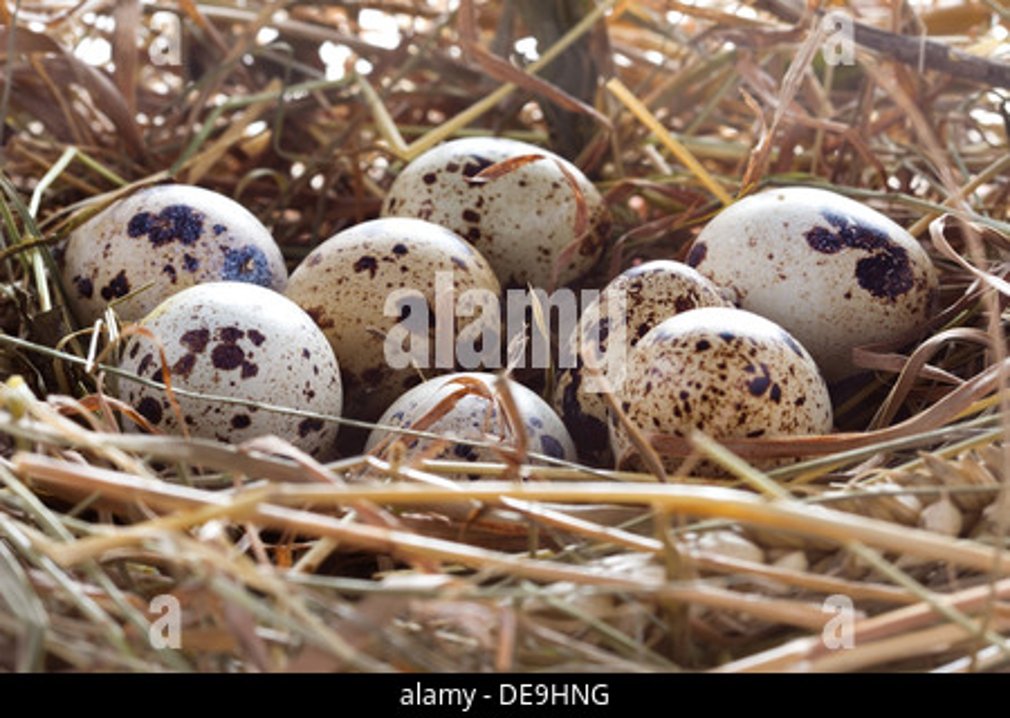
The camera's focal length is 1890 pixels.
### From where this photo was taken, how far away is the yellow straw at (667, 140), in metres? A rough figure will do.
Around 0.28 m

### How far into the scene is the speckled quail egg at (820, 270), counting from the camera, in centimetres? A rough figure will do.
Around 24 cm

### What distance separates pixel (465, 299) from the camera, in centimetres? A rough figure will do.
Around 25 cm

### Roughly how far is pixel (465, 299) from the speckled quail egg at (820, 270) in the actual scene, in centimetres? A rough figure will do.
Around 5 cm

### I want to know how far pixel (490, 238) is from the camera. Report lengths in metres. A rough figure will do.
Around 0.27 m

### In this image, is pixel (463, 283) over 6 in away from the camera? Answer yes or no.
Yes

